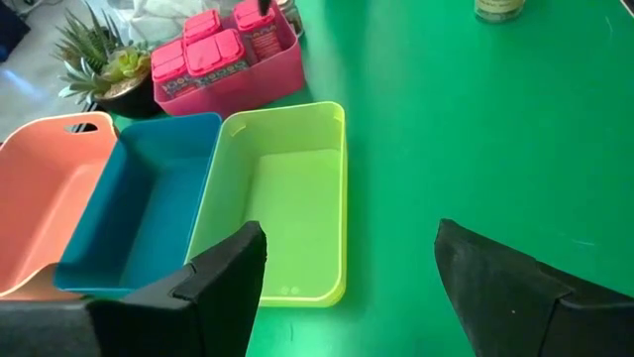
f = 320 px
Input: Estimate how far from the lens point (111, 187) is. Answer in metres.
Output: 0.350 metres.
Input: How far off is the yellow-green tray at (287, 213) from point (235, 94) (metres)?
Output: 0.168 metres.
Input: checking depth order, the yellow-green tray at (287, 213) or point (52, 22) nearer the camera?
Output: The yellow-green tray at (287, 213).
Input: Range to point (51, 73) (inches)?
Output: 108.9 inches.
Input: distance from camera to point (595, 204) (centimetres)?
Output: 29.3 centimetres.
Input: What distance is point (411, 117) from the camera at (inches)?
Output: 15.3 inches.
